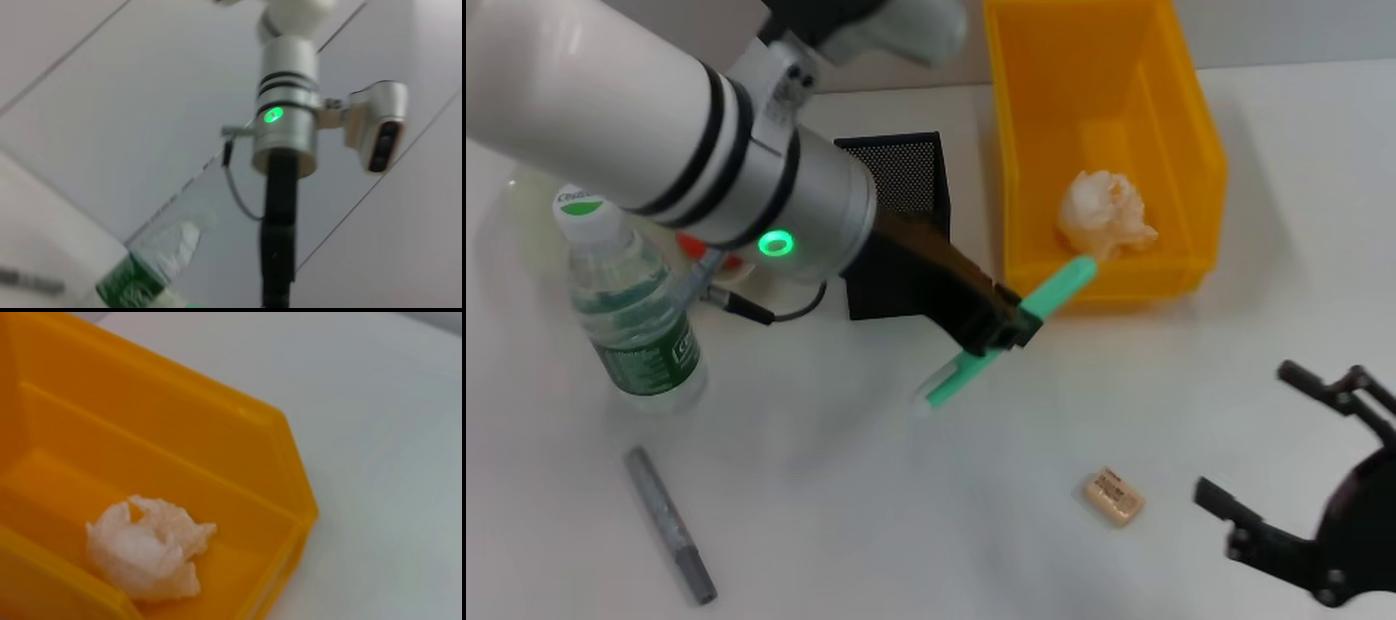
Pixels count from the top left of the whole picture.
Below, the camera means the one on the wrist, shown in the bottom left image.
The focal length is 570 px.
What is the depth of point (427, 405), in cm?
53.3
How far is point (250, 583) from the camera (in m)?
0.371
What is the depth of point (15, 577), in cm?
25.4
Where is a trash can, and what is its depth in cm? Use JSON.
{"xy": [282, 472], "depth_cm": 32.1}
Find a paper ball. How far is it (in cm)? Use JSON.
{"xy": [148, 548], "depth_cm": 32.3}
